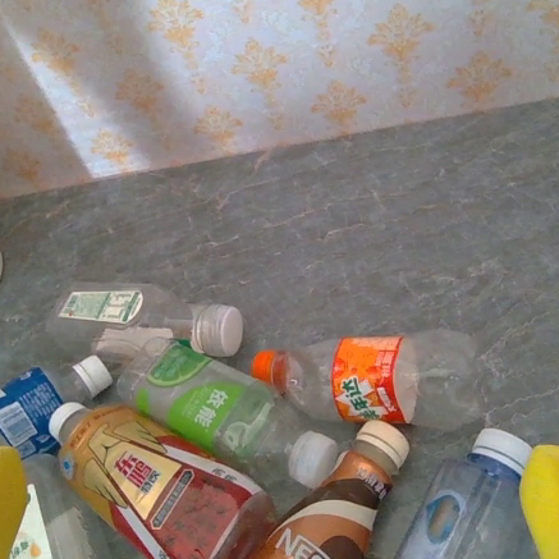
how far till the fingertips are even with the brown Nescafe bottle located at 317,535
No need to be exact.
11 cm
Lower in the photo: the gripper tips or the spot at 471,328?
the gripper tips
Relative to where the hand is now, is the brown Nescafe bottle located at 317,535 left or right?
right
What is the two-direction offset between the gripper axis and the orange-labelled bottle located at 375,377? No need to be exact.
6 cm right / 11 cm down
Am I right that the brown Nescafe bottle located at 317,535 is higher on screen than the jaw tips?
no
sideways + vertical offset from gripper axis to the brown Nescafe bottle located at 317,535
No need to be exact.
2 cm right / 16 cm down
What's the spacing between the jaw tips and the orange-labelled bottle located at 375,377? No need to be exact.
22 cm
